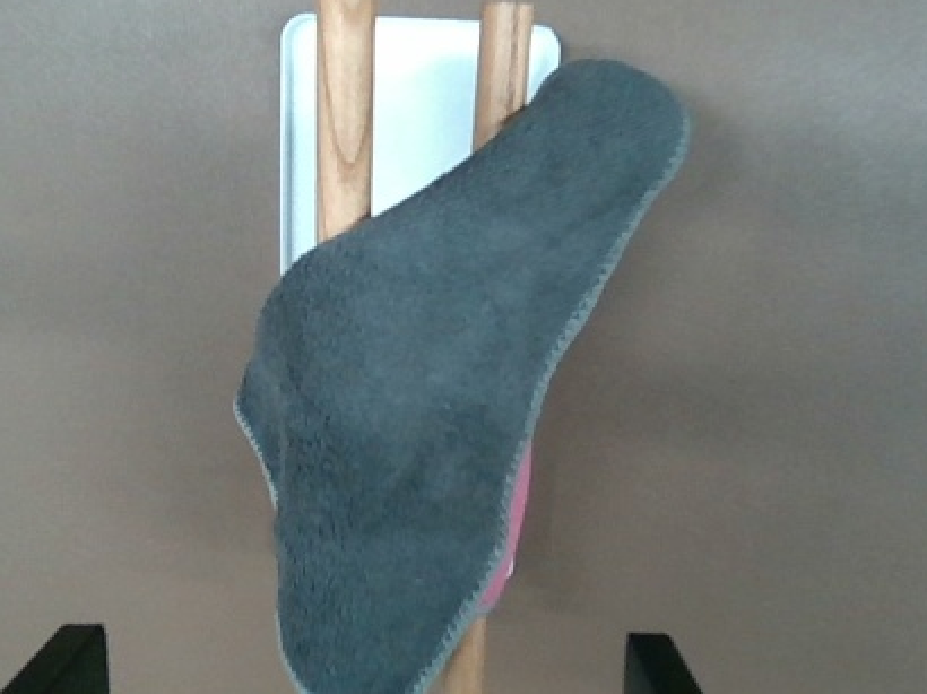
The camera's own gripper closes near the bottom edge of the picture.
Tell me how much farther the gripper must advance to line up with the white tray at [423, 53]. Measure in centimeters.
about 19.0 cm

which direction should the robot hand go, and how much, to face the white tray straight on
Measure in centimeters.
right by 1.0 cm and up by 15.9 cm

